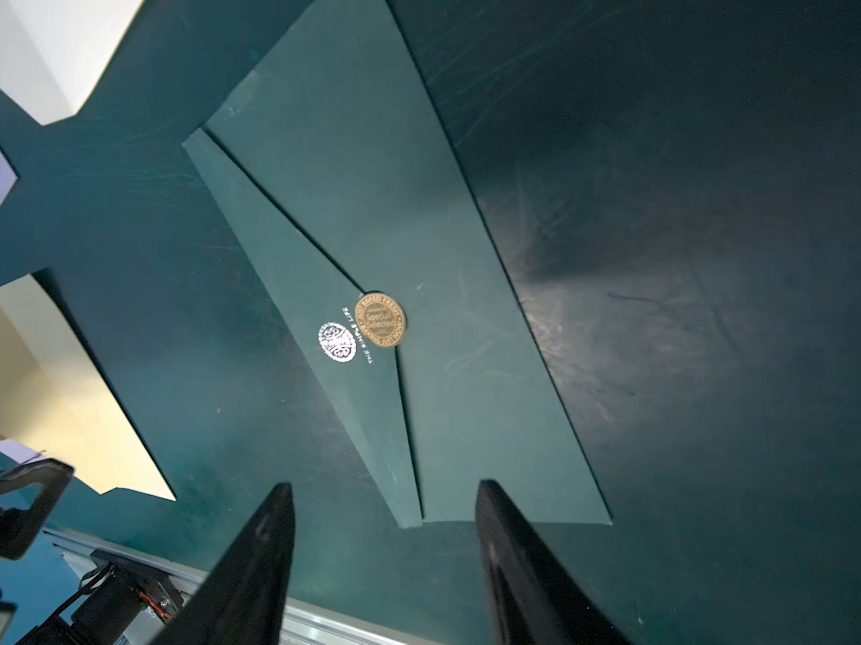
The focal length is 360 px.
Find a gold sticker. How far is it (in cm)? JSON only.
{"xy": [381, 318], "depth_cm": 16.2}
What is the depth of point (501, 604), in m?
0.084
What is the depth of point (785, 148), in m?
0.091
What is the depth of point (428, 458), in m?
0.184
